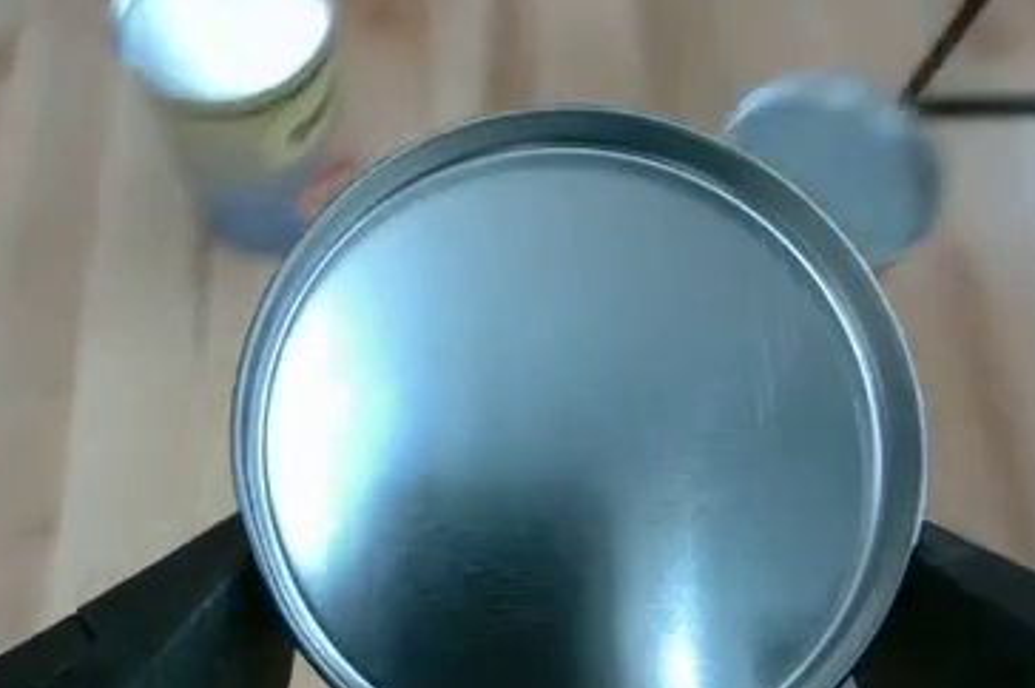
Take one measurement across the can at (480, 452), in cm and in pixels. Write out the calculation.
Real span: about 6.5 cm
Endpoints: (237, 452), (922, 452)
Apparent span = 922 - 237 = 685 px
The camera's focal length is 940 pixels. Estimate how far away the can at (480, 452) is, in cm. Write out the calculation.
Distance from the camera = focal length * real span / apparent span = 940 * 6.5 / 685 = 8.9 cm
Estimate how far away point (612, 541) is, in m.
0.088
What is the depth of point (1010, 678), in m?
0.076
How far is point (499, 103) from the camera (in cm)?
39.4
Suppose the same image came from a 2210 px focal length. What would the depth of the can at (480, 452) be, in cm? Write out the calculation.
Distance from the camera = focal length * real span / apparent span = 2210 * 6.5 / 685 = 21.0 cm
